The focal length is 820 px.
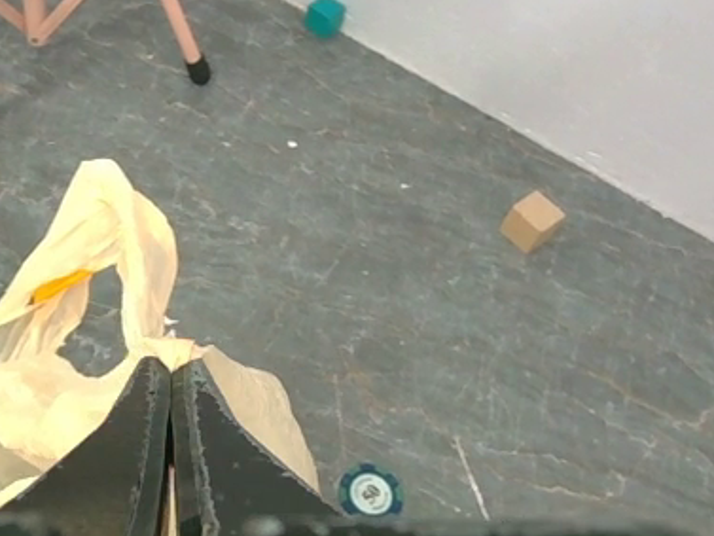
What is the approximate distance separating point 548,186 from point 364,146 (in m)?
0.154

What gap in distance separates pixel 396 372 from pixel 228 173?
0.687 feet

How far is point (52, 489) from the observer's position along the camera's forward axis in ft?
0.267

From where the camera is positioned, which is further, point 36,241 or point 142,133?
point 142,133

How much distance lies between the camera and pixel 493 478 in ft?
1.830

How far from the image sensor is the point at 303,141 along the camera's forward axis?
0.694 m

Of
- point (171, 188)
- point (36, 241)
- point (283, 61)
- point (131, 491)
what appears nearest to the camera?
point (131, 491)

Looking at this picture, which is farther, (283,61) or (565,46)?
(283,61)

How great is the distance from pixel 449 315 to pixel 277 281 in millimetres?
128

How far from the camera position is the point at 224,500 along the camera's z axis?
0.081m

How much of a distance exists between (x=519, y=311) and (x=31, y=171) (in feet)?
1.277

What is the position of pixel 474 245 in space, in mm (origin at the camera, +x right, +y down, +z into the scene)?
(87, -17, 668)

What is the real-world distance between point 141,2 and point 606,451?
54.9cm

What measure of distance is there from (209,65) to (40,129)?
16.6 centimetres

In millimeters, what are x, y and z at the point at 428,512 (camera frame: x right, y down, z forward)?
(43, 154, 533)

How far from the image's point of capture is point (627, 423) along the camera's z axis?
1.992 ft

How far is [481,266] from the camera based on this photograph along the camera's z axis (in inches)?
25.92

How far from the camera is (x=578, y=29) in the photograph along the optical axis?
67.7cm

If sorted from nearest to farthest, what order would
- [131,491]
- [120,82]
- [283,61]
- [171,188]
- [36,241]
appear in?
1. [131,491]
2. [36,241]
3. [171,188]
4. [120,82]
5. [283,61]

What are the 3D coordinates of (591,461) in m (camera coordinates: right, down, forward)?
(0.151, 0.128, 0.583)

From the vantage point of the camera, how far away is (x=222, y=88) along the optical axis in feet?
2.336

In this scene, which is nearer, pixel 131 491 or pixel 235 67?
pixel 131 491

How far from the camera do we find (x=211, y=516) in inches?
3.01
